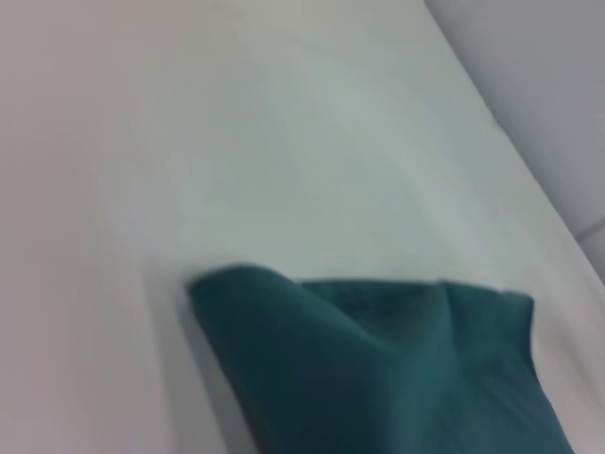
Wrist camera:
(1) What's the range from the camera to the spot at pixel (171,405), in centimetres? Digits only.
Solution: 22.4
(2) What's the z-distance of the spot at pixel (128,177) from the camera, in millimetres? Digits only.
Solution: 276
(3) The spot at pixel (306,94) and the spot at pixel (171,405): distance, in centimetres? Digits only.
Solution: 30.6
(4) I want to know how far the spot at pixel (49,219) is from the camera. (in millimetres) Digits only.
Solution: 233
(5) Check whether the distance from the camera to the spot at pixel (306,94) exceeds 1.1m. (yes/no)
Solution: No.
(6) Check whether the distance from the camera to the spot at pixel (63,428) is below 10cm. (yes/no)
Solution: No.
